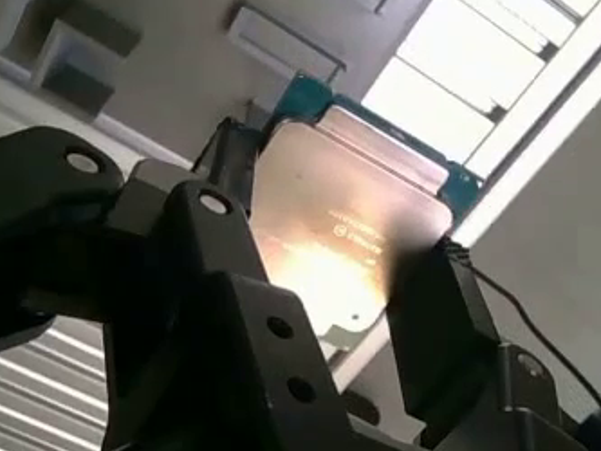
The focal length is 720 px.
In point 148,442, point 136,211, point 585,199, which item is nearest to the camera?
point 148,442

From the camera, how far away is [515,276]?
142.8cm

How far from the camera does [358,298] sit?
0.508 feet

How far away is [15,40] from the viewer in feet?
1.14

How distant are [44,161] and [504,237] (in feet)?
4.44

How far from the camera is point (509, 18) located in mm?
348

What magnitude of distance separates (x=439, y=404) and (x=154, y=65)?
27.0 centimetres

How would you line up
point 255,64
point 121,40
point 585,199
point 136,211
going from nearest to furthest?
point 136,211, point 121,40, point 255,64, point 585,199

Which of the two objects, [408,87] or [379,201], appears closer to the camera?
[379,201]

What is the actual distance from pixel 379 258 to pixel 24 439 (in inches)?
16.68

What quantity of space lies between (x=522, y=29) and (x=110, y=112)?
0.21 m

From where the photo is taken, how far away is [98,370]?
462 millimetres

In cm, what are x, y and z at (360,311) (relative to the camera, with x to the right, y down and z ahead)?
(1.3, 1.9, 15.6)

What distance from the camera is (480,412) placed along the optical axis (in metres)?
0.11

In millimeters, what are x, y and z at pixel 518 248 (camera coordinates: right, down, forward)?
(430, 45, 1393)

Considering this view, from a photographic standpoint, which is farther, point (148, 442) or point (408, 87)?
point (408, 87)

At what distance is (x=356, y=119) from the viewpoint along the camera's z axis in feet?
0.44

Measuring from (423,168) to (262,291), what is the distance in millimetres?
61

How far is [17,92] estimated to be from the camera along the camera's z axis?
36.8cm

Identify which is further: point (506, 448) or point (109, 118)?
point (109, 118)

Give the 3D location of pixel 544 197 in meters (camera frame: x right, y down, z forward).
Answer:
(0.460, -0.053, 1.337)

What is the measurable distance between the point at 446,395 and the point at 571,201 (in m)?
1.31

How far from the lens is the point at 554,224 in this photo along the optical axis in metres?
1.37
